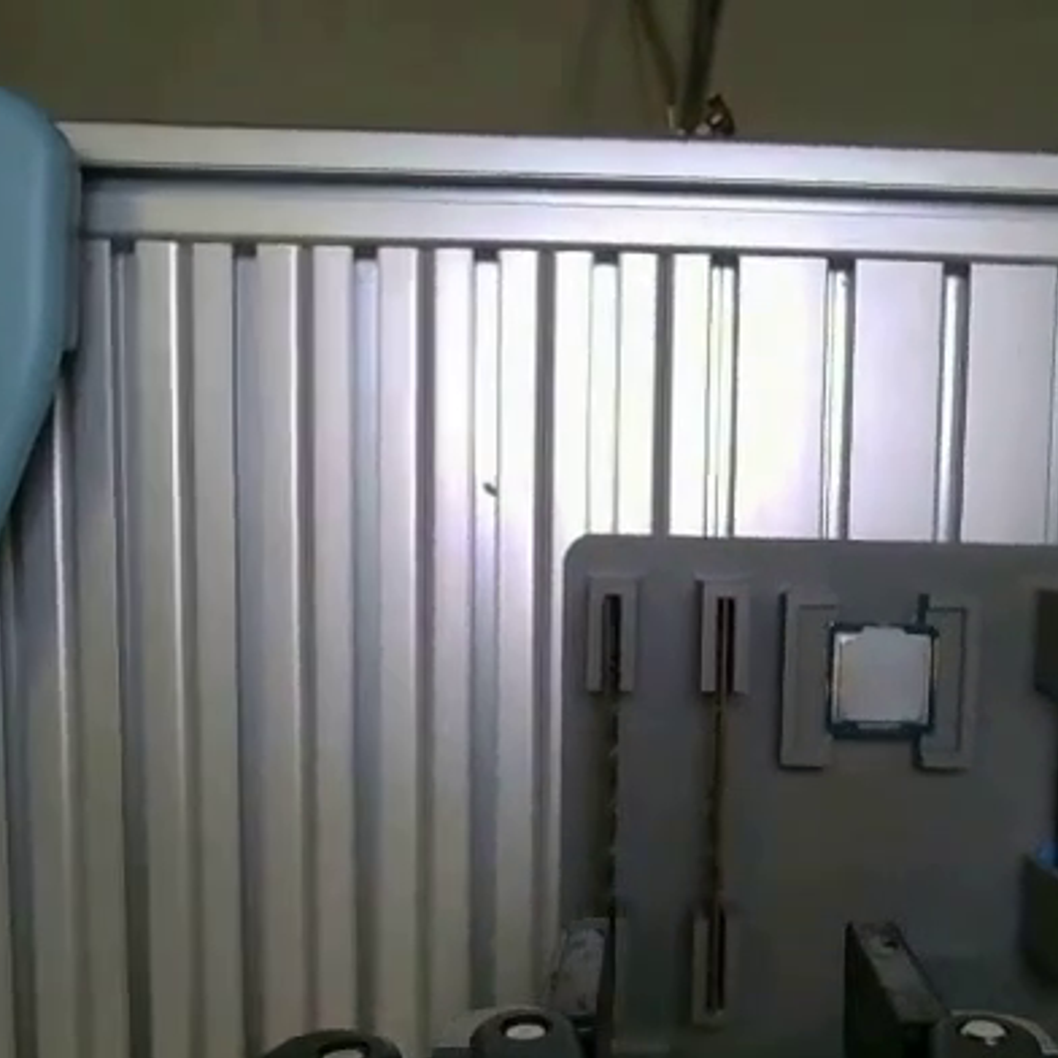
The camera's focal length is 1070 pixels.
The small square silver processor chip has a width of 34 mm.
